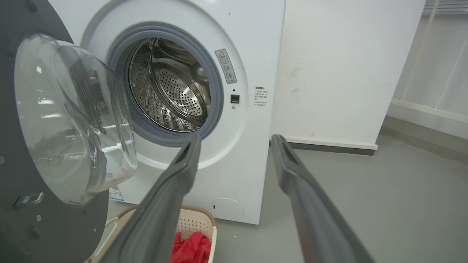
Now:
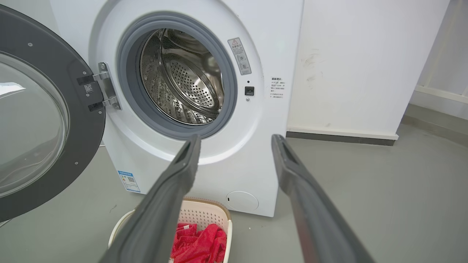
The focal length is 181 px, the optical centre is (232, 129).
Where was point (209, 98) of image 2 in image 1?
[197, 107]
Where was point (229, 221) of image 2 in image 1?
[214, 228]
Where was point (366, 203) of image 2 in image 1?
[348, 210]
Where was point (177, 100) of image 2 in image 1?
[165, 108]
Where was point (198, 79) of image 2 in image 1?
[187, 88]
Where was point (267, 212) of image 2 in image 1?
[252, 219]
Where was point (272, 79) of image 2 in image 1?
[255, 88]
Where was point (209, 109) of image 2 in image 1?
[197, 118]
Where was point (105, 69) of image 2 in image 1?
[94, 75]
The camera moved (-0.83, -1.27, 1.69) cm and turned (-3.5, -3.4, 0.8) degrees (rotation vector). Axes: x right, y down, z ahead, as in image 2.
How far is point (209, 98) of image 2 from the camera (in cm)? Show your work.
Same point in image 1: (197, 107)
Lens distortion: small
With the camera's turn undone = (197, 107) rotated by (3.5, 3.4, -0.8) degrees = (207, 96)
Parallax in x = 207 - 209 = -2 px, too small to triangulate
Depth ≈ 89.6 cm
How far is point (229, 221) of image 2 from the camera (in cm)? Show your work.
Same point in image 1: (214, 228)
Lens distortion: small
With the camera's turn undone = (214, 228) rotated by (3.5, 3.4, -0.8) degrees = (226, 214)
Parallax in y = 214 - 221 = -7 px, too small to triangulate
Depth ≈ 49.5 cm
